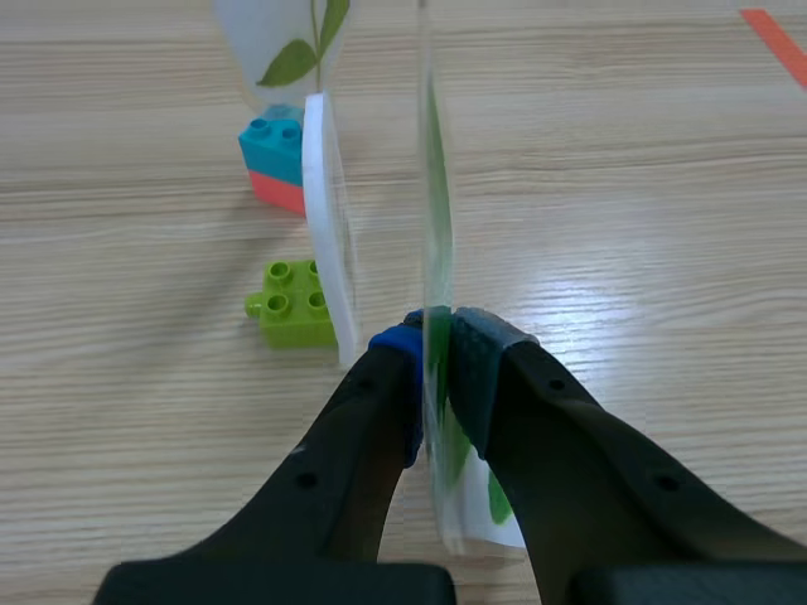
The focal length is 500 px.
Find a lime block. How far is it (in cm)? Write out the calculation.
Location: (293, 304)
Edge pixels: (273, 262), (298, 347)
Span in the image = √((298 − 273)² + (347 − 262)²) = 89 px
True span ≈ 3.6 cm
Depth = focal length × true span / span in the image = 500 × 3.6 / 89 = 20.2 cm
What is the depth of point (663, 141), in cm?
28.2
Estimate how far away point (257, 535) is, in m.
0.06
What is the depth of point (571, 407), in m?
0.08
